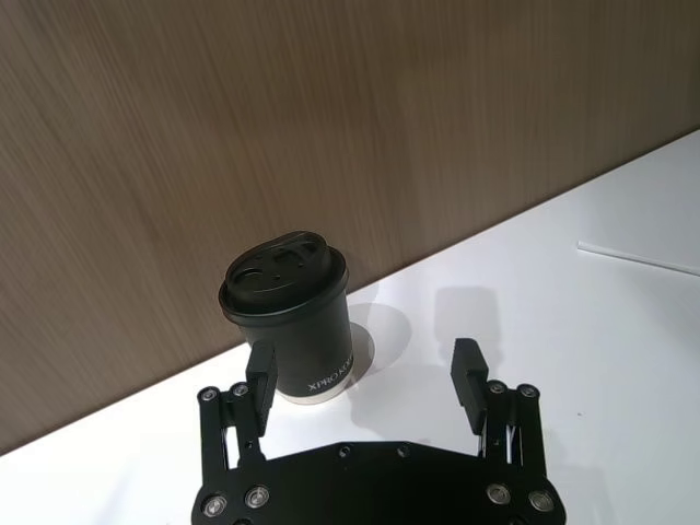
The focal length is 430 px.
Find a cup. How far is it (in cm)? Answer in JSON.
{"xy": [287, 317], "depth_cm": 26.1}
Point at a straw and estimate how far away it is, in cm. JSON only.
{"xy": [640, 257], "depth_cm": 38.2}
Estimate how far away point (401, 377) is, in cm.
32.0
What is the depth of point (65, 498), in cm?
29.1
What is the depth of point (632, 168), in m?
0.537
